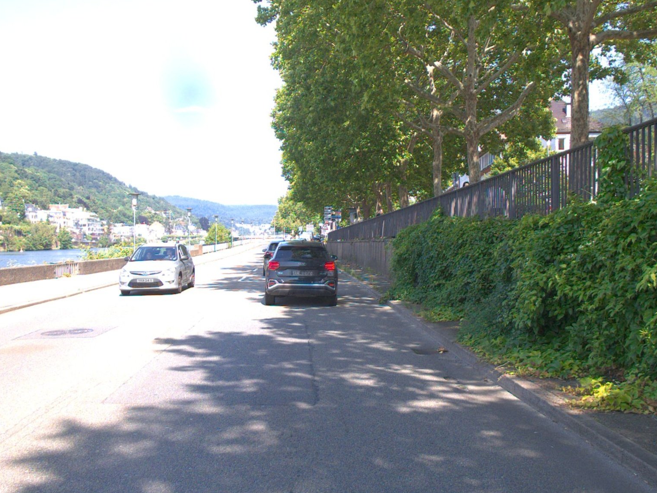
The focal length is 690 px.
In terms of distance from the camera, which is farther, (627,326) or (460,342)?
(460,342)

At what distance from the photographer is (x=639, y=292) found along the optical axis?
6.80 meters

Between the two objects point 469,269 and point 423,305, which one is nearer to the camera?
point 469,269

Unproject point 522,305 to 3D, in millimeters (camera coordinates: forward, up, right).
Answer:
(8534, -694, 2373)

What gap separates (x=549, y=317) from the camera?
844 cm

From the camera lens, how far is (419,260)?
17.4 metres

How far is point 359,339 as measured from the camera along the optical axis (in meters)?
11.3

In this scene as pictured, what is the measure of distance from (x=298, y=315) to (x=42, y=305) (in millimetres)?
7515

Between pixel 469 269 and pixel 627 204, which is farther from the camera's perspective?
pixel 469 269

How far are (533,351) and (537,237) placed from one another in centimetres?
137

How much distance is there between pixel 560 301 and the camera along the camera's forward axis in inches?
315

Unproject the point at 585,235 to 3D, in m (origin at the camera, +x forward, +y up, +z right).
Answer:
(7.65, 0.12, 2.82)

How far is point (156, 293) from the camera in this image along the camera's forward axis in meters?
21.1

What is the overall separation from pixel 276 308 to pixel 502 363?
340 inches

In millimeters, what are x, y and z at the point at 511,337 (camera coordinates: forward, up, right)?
(9272, -1155, 2427)

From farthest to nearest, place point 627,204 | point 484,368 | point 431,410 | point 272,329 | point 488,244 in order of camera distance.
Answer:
point 272,329 > point 488,244 > point 484,368 > point 627,204 > point 431,410

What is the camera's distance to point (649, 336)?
5.92 m

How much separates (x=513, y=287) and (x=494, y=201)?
4.11 m

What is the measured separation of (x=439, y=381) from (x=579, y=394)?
1907 millimetres

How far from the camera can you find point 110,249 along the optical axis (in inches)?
1738

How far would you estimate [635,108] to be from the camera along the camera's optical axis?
66.7 metres

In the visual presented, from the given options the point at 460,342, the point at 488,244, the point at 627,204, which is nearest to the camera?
the point at 627,204

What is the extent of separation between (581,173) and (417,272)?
899 centimetres
